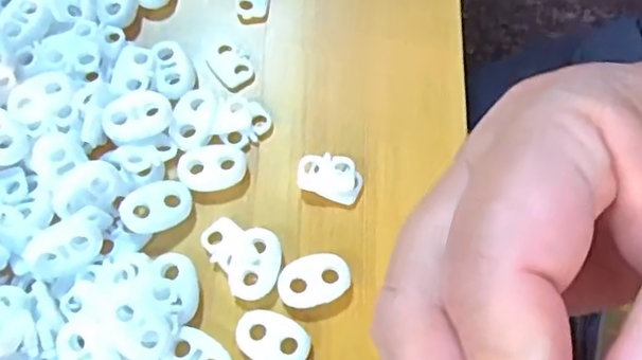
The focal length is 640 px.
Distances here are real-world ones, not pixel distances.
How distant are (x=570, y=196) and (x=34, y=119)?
6.55 inches

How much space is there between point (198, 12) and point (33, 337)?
0.408 feet

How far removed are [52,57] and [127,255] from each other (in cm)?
7.2

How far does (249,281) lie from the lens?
0.645 ft

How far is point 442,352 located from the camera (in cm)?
11.4

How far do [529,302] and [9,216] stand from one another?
157mm

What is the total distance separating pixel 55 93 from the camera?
206 mm

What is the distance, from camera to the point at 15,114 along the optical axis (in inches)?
7.99

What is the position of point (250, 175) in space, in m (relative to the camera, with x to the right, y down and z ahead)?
(-0.024, -0.002, 0.212)

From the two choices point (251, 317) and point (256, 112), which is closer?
point (251, 317)

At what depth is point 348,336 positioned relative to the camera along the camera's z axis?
0.637ft

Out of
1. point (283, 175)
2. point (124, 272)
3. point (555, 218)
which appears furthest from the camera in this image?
point (283, 175)

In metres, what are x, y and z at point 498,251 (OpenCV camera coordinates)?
(0.029, 0.012, 0.105)

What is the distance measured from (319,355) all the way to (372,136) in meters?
0.08

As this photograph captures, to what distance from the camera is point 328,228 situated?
20.7 centimetres

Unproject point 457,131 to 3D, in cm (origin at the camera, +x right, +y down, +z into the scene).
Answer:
(4.7, -1.7, 21.9)

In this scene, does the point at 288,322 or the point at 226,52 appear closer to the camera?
the point at 288,322

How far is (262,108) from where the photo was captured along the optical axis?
0.22 metres

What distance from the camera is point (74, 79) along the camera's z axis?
21.0 centimetres

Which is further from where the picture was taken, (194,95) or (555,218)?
(194,95)

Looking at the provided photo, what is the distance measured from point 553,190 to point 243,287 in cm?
11.3

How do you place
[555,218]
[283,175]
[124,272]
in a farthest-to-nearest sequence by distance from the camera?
1. [283,175]
2. [124,272]
3. [555,218]

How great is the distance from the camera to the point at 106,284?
189 millimetres
